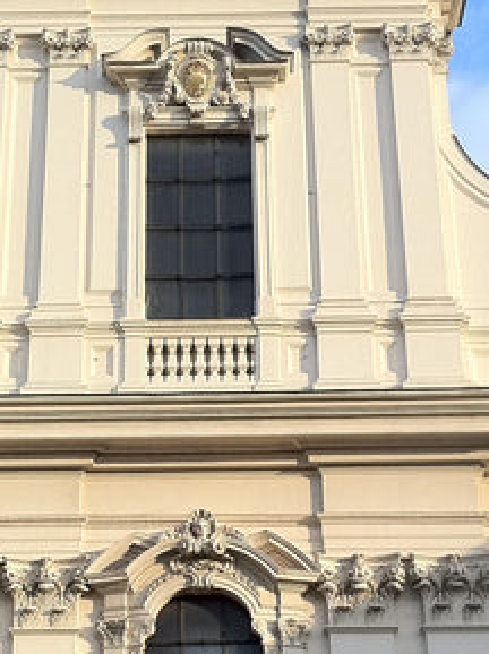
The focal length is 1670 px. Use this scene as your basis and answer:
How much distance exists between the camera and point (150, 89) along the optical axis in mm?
21578

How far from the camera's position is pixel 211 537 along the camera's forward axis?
18.3m

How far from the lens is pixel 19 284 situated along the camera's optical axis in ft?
66.5

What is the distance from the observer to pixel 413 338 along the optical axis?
1965 centimetres

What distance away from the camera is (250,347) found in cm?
1969

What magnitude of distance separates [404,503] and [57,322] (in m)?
4.60

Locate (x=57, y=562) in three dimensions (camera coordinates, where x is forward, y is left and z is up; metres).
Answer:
(18.22, 2.06, -2.59)

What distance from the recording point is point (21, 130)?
70.0 feet

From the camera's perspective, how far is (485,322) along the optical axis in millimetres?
20301

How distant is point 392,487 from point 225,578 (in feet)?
7.11

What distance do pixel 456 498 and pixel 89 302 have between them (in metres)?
4.98

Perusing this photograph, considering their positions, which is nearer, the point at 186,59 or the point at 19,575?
the point at 19,575

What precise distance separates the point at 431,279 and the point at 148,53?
187 inches

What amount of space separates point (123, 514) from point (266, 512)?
1604mm

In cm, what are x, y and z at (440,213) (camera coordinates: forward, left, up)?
(2078, -239, 137)

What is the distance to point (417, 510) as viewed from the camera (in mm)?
18591

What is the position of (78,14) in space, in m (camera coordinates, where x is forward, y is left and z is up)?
(22.12, 2.17, 4.03)

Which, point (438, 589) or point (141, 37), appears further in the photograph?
point (141, 37)

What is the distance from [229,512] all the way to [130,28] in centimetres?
699

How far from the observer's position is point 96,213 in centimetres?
2070

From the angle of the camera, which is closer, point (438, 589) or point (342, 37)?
point (438, 589)
